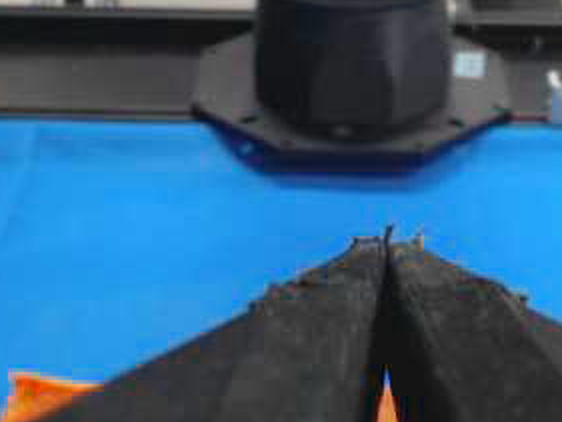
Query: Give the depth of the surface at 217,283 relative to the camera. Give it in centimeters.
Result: 67.3
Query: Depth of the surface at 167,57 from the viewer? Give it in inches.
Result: 35.3
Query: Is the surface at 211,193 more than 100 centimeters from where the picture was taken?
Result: no
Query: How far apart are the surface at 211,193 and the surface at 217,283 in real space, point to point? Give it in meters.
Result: 0.096
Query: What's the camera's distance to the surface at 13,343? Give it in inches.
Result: 25.2
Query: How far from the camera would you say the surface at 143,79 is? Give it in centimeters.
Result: 86.6
